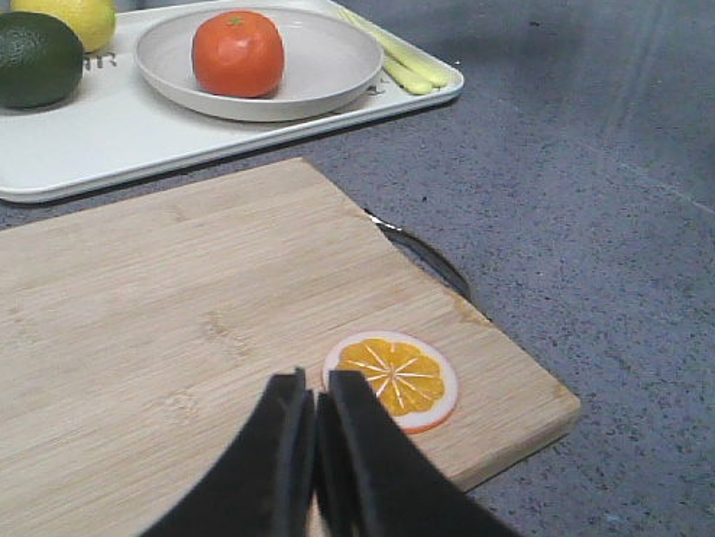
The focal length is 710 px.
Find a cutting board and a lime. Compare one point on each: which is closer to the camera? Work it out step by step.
Cutting board: at (61, 369), depth ≈ 30.7 cm
Lime: at (19, 61), depth ≈ 48.2 cm
Depths: 30.7 < 48.2
Answer: cutting board
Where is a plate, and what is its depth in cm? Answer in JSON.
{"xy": [332, 58], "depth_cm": 62.6}
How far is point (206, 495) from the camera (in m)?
0.08
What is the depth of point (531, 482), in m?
0.29
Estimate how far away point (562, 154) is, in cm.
51.9
